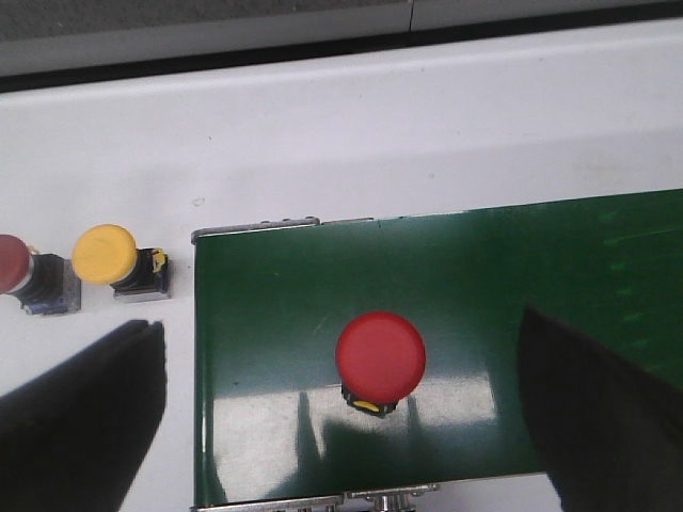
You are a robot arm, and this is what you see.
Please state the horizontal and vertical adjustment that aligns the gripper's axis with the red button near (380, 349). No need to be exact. Right 2 centimetres; down 5 centimetres.
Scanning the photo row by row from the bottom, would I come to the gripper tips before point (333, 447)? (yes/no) No.
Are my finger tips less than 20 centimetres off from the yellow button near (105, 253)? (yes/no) No.
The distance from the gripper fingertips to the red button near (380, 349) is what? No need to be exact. 11 centimetres.
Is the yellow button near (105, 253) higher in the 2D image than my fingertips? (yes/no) Yes.
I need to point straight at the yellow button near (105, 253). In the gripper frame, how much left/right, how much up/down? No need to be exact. Left 14 centimetres; down 5 centimetres.
